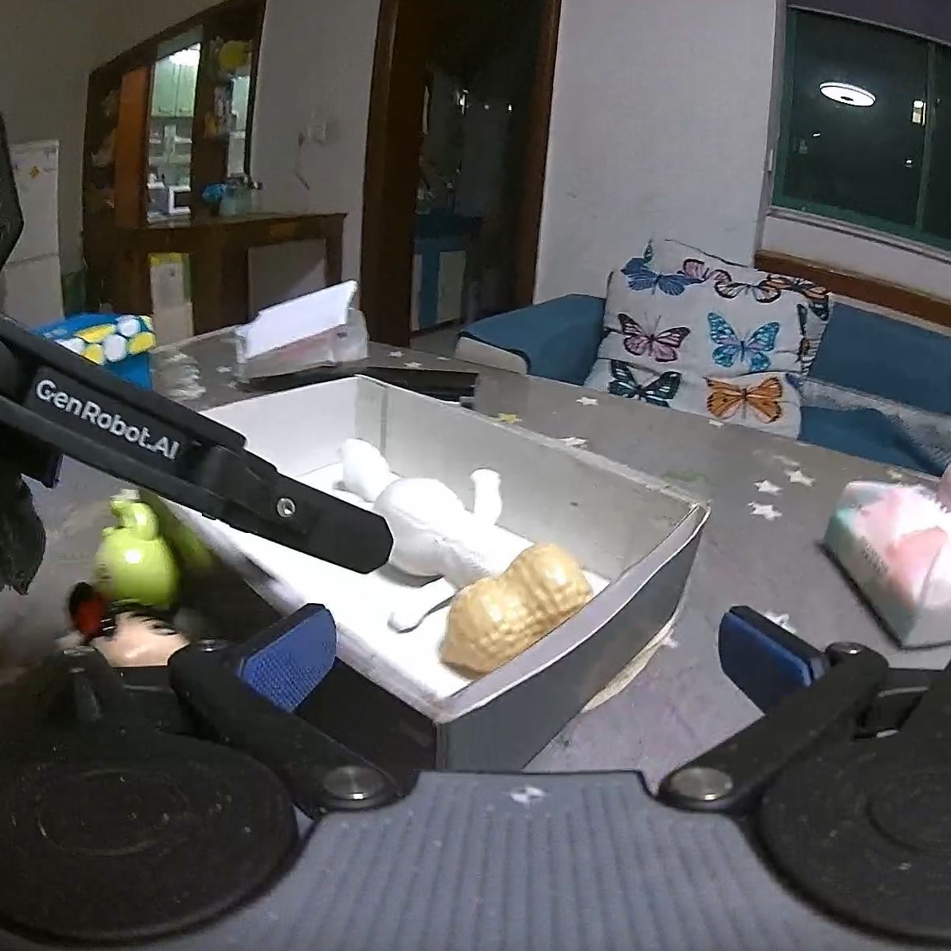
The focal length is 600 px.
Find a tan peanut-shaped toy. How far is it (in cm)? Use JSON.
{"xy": [497, 617], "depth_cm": 25.3}
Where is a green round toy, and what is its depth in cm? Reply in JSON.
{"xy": [134, 560], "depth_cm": 24.9}
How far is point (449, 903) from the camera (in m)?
0.04
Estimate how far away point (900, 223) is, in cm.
208.0
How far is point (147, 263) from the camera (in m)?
3.19
